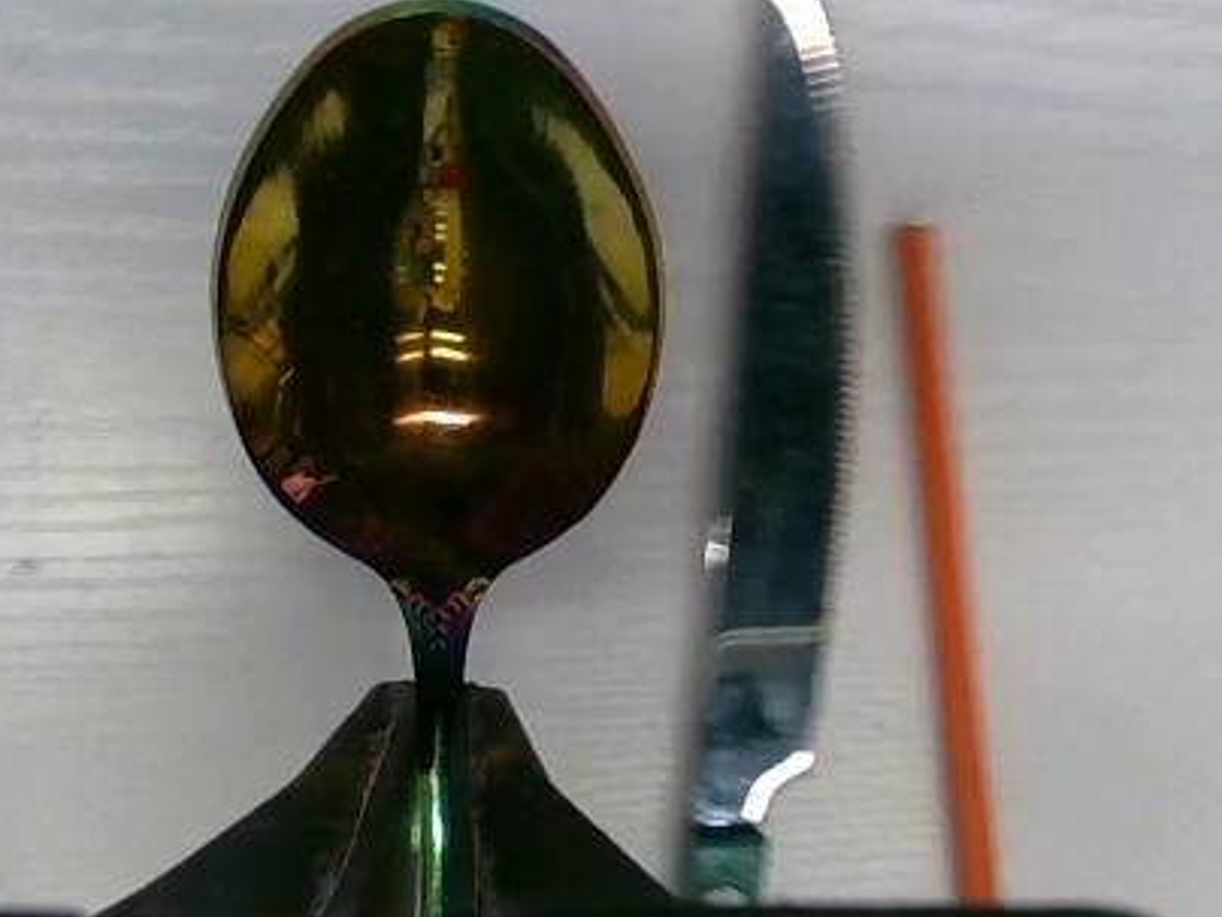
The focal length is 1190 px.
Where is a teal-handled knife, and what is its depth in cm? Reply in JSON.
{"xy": [775, 543], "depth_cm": 15.9}
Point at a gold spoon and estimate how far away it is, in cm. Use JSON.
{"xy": [440, 282], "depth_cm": 11.2}
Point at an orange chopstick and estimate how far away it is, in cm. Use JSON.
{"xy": [914, 240], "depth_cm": 14.4}
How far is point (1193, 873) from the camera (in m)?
0.200
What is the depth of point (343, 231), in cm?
11.0
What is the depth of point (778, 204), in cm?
14.0
